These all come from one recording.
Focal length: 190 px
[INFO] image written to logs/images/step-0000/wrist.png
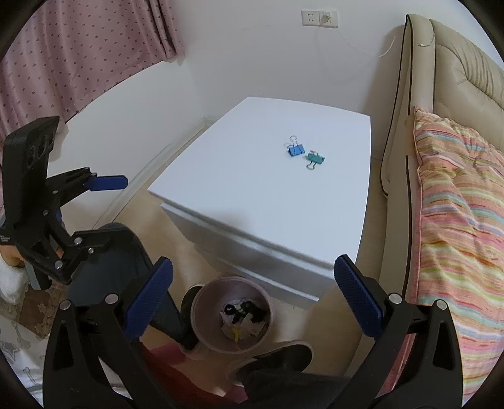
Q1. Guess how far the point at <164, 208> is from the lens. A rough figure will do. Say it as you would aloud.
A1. thirty-five centimetres

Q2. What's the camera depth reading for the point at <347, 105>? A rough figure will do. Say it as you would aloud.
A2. eighty-three centimetres

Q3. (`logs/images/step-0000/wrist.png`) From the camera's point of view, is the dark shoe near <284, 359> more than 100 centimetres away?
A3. no

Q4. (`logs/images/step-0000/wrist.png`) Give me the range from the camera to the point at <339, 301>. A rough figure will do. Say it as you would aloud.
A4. fifty-six centimetres

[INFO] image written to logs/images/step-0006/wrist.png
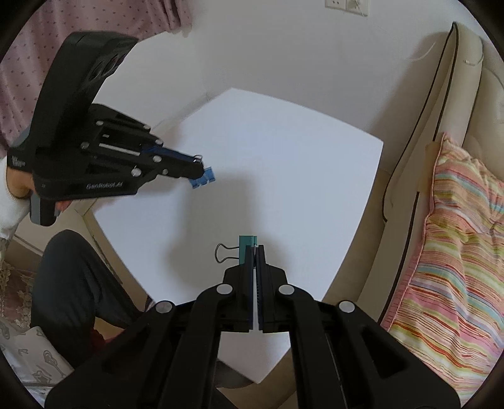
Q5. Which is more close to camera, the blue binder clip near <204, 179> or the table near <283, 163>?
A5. the blue binder clip

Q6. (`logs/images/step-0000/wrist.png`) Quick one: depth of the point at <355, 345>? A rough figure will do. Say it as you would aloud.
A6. forty-four centimetres

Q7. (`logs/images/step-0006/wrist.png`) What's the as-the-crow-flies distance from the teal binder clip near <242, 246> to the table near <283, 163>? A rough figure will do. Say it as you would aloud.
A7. sixteen centimetres

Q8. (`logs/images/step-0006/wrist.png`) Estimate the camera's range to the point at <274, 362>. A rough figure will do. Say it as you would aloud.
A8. fourteen centimetres

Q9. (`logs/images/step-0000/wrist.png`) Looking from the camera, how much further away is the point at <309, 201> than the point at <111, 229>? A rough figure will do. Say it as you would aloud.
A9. thirteen centimetres

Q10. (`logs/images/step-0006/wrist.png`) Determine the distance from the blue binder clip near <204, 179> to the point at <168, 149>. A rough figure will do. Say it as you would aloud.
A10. five centimetres

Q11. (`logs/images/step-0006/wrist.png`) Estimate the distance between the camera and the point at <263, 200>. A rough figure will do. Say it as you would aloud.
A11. twenty-three centimetres

